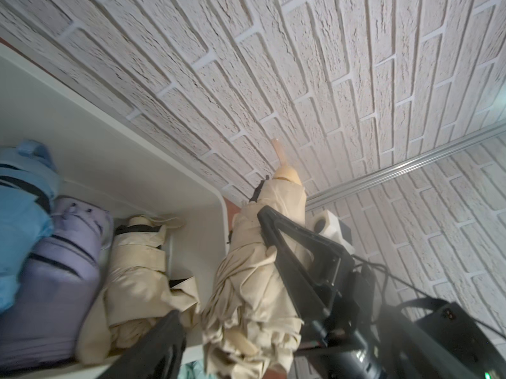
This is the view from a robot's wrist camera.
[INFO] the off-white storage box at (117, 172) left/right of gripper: left
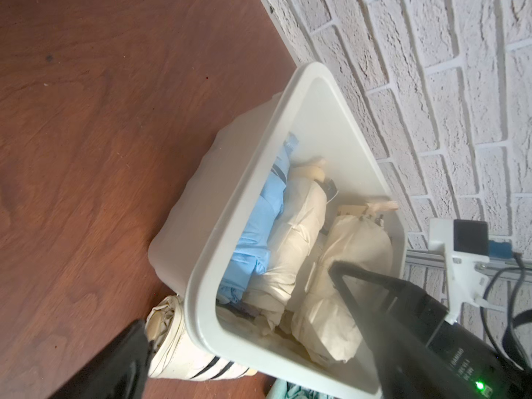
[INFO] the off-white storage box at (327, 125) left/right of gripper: right
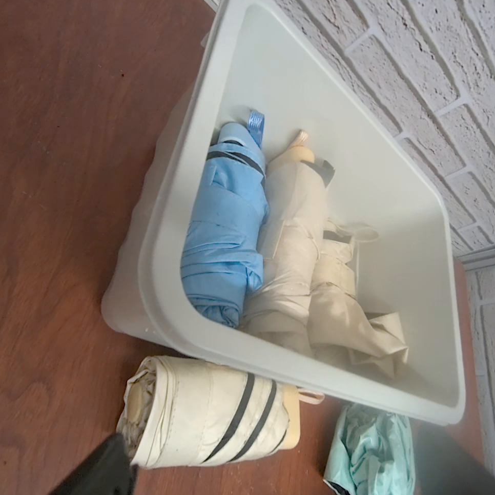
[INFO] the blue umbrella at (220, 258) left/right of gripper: left
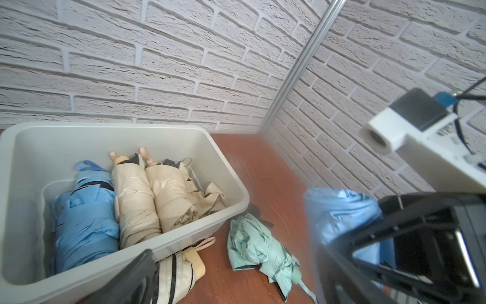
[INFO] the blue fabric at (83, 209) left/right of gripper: left
